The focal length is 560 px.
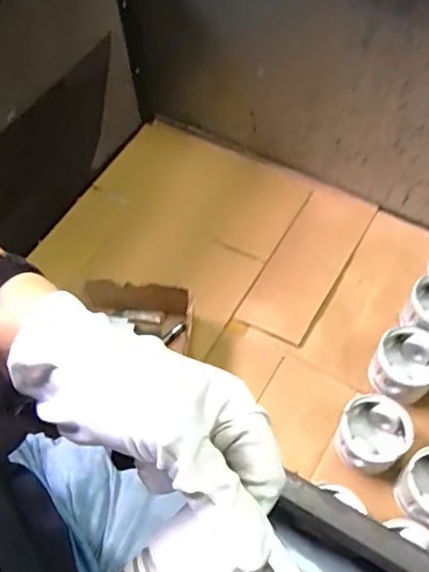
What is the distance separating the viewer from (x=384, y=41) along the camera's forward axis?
91.0 centimetres

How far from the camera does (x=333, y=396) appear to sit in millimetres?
916

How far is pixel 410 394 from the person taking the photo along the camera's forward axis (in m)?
0.888

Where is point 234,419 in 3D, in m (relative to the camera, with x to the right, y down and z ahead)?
(0.009, 0.058, 0.240)

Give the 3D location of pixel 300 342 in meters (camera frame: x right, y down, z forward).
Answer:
(0.153, 0.102, 0.988)

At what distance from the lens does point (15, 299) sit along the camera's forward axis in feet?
0.858

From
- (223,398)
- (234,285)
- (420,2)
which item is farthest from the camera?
(234,285)

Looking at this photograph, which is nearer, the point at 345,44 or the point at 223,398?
the point at 223,398

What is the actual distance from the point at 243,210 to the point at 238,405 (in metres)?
0.938

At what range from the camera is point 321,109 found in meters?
1.071

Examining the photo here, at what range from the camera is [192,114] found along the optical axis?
1234 millimetres

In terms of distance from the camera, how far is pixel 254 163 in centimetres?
121.2

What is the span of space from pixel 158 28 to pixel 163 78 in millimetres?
105

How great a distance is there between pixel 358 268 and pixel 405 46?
0.380 metres

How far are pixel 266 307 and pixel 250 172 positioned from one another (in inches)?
12.75

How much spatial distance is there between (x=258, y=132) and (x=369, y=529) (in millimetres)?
928

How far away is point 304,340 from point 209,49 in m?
0.589

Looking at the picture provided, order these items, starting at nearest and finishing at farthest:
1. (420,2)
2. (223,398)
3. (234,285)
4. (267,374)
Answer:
(223,398), (420,2), (267,374), (234,285)

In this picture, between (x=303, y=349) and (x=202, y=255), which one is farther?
(x=202, y=255)

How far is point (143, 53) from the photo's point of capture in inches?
46.79

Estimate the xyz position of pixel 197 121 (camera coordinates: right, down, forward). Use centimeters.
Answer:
(-3.6, -35.1, 123.1)

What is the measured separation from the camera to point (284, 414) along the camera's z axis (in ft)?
3.023

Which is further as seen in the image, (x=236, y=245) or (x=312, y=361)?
(x=236, y=245)
